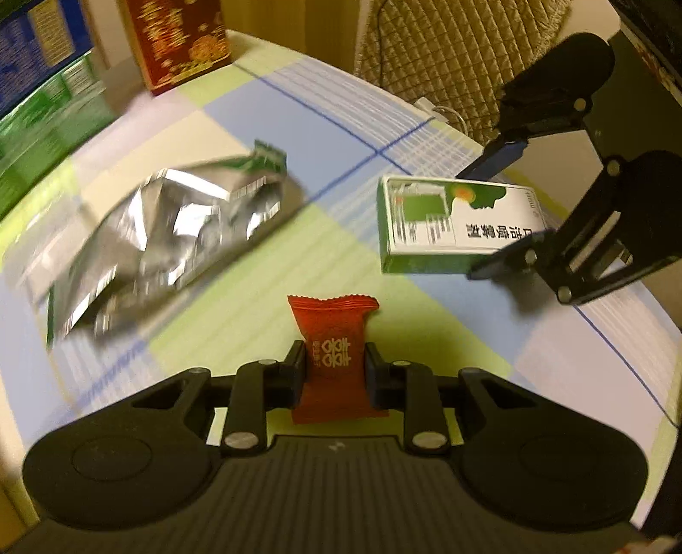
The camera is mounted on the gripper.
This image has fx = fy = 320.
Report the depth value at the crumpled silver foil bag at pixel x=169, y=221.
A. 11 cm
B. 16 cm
B.
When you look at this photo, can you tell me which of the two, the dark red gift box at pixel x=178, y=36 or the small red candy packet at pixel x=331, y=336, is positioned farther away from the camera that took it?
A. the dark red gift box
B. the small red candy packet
A.
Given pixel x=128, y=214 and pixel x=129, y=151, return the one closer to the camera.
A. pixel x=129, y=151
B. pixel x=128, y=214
B.
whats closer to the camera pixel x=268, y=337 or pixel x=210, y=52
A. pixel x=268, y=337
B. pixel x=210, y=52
A.
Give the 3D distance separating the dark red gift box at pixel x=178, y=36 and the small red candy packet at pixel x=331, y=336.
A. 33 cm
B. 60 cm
A.
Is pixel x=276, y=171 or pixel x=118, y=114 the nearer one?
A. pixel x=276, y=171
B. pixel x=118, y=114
A.
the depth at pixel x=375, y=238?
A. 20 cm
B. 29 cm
A.
